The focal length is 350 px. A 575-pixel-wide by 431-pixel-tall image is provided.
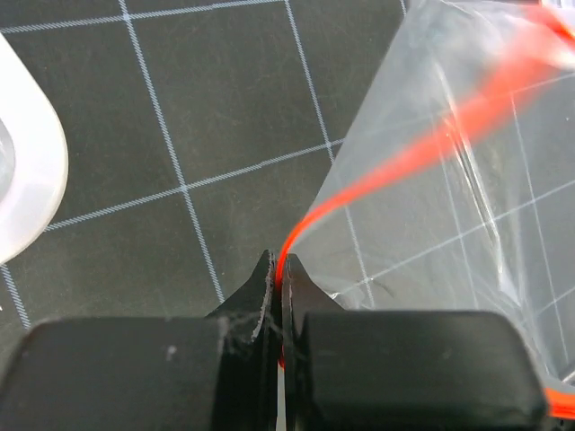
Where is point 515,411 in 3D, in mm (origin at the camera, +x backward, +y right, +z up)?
(-29, 19, -16)

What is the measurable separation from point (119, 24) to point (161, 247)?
136mm

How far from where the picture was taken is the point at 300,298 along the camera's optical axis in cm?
9.2

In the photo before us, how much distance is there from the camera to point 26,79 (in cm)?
10.7

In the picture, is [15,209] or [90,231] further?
[90,231]

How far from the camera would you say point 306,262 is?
257mm

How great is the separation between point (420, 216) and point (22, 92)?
0.270m

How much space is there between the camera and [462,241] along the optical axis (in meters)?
0.312

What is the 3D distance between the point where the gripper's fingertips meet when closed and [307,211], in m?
0.110

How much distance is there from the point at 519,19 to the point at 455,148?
15.5 centimetres

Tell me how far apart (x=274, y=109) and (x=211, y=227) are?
0.303 ft

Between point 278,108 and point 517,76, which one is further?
point 517,76

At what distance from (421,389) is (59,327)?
3.4 centimetres

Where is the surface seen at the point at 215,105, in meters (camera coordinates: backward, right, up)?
(-0.230, -0.048, 0.073)

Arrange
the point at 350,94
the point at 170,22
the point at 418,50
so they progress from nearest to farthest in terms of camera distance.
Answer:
the point at 170,22 → the point at 350,94 → the point at 418,50

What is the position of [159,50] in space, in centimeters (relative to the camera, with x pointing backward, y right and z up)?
(-21.7, -8.0, 10.4)

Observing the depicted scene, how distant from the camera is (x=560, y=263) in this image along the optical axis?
1.192 feet

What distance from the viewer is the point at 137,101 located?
8.37 inches

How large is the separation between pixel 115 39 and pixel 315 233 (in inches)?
7.00

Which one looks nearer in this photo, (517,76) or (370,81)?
(370,81)

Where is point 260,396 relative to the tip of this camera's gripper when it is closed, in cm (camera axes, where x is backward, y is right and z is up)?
(9.0, -0.1, -1.2)

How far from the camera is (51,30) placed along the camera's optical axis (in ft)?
0.643

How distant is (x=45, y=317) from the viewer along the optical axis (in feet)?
0.641

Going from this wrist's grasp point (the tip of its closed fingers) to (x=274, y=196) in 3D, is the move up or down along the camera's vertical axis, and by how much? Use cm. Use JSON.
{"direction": "up", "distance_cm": 3.3}

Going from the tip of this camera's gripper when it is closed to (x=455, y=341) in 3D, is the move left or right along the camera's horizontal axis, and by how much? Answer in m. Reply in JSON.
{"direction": "right", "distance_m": 0.019}

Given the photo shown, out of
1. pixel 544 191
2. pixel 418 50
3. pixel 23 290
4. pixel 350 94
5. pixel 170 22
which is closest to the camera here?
pixel 23 290

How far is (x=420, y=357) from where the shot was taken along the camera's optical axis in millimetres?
32
